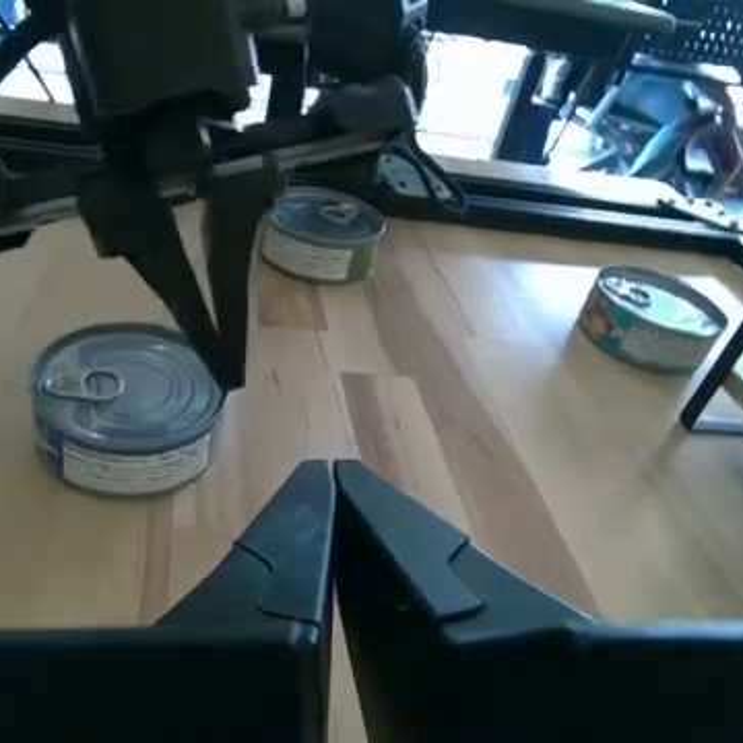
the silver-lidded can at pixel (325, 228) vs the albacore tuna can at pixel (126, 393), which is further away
The silver-lidded can.
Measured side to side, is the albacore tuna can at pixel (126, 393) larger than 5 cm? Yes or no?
Yes.
